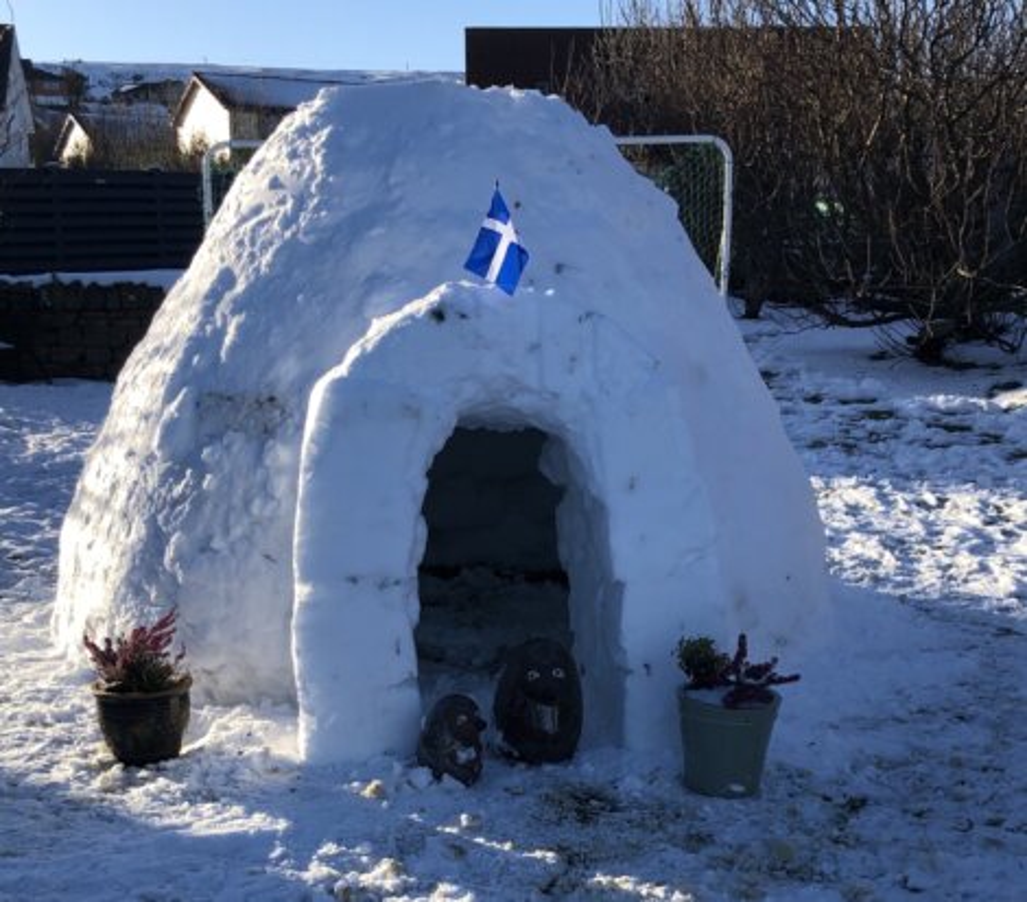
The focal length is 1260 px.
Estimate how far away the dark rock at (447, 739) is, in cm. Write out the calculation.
Opposite edges: (461, 693), (461, 783)
Physical size ≈ 29.4 cm
Size in the image = 783 - 693 = 90 px
Depth = focal length · physical size / size in the image = 1260 · 29.4 / 90 = 411.6 cm
